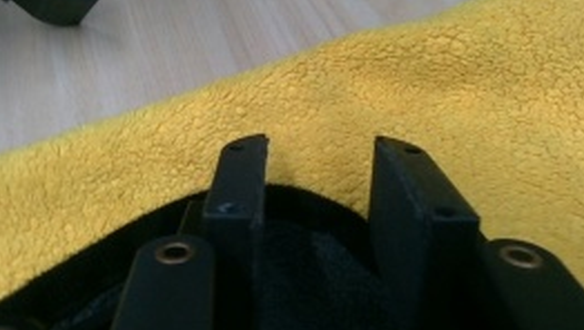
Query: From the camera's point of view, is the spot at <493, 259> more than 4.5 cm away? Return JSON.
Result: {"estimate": true}
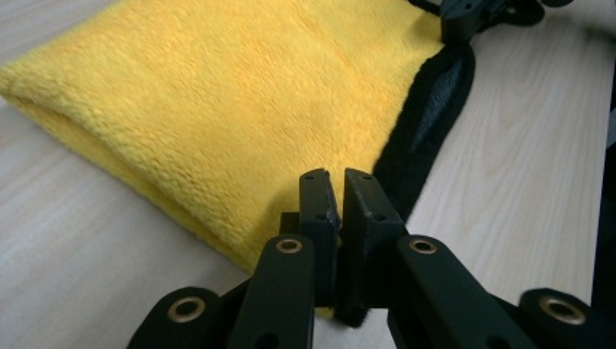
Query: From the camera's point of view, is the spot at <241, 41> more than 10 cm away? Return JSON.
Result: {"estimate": true}
